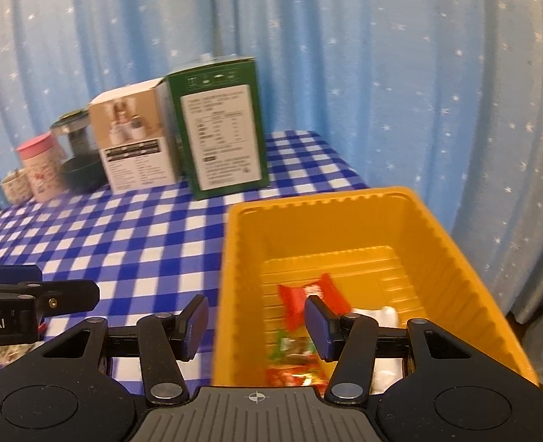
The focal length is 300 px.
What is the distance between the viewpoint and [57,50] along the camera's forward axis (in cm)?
63.8

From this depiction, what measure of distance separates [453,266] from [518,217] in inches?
30.36

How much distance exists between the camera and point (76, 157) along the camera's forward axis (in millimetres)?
533

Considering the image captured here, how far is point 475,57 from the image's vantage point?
1.909 ft

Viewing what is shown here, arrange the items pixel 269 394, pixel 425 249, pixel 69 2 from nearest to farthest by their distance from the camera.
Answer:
pixel 269 394
pixel 425 249
pixel 69 2

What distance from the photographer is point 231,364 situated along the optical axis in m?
0.182

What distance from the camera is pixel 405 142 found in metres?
0.730

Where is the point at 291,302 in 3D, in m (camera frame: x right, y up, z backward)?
(0.017, -0.071, -0.264)

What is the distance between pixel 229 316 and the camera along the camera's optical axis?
0.703ft

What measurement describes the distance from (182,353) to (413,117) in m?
0.770

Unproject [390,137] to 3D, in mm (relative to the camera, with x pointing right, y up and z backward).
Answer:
(307, 214, -733)

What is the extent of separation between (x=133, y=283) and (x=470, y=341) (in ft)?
1.147

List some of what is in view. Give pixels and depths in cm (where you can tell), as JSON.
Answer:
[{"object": "red snack packet", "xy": [312, 289]}, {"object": "green carton", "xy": [220, 132], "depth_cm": 42.4}, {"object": "green-and-orange packet", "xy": [290, 348], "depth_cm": 23.4}, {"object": "yellow plastic bin", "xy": [319, 206], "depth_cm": 33.2}, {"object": "white box", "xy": [133, 140], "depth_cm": 48.4}, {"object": "white packet", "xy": [382, 315]}]

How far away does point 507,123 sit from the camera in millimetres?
611

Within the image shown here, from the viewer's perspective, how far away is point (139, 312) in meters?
0.298

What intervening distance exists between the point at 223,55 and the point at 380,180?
519 mm

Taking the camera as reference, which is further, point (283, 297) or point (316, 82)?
point (316, 82)

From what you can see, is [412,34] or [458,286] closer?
[458,286]
